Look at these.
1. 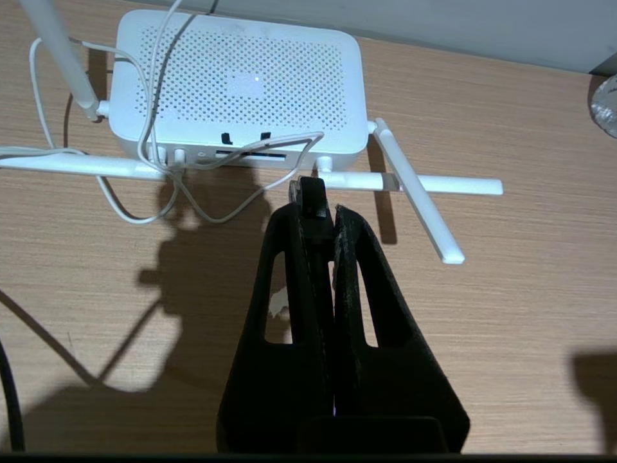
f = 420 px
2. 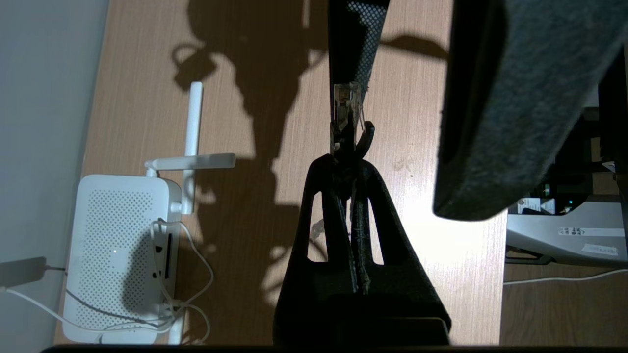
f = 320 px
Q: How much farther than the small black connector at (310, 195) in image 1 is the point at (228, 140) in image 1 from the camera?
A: 18.0 cm
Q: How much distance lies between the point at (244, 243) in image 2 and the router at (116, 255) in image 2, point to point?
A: 15.1 cm
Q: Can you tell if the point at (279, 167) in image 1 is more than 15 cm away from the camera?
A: yes
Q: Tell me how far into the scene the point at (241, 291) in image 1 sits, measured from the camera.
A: 31.1 cm
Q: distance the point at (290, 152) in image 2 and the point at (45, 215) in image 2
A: 30.3 cm
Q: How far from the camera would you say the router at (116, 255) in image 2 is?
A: 38.0 cm
